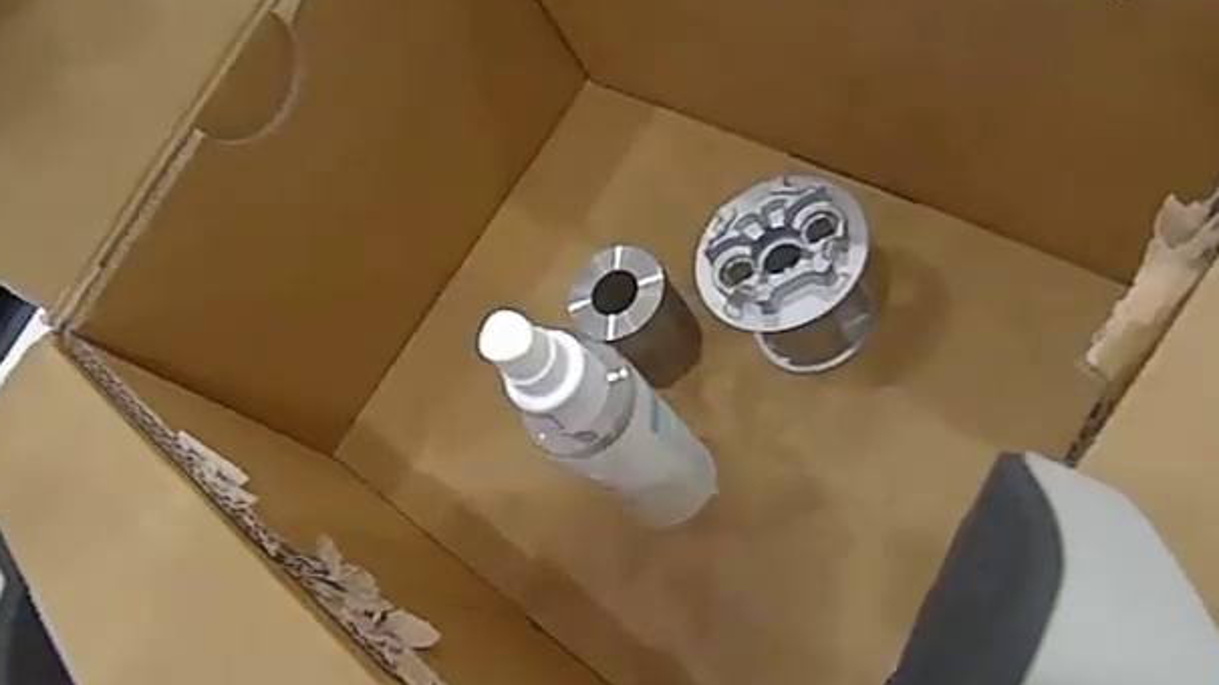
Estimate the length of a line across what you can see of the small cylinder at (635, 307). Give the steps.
True size ≈ 5.4 cm
Opposite edges: (582, 270), (697, 351)
Size in the image = √((697 − 582)² + (351 − 270)²) = 141 px
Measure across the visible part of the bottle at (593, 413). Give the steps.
True size ≈ 3.7 cm
Opposite edges: (551, 456), (636, 370)
Size in the image = √((636 − 551)² + (456 − 370)²) = 121 px
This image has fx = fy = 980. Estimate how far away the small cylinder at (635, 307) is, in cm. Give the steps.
Distance from the camera = focal length × true size / size in the image = 980 × 5.4 / 141 = 37.5 cm
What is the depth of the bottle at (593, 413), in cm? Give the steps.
Distance from the camera = focal length × true size / size in the image = 980 × 3.7 / 121 = 30.0 cm
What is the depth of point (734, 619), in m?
0.352
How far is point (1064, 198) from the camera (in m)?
0.302
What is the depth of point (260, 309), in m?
0.398
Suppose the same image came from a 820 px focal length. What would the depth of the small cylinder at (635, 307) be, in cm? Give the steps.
Distance from the camera = focal length × true size / size in the image = 820 × 5.4 / 141 = 31.4 cm
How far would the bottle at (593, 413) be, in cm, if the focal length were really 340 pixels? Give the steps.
Distance from the camera = focal length × true size / size in the image = 340 × 3.7 / 121 = 10.4 cm
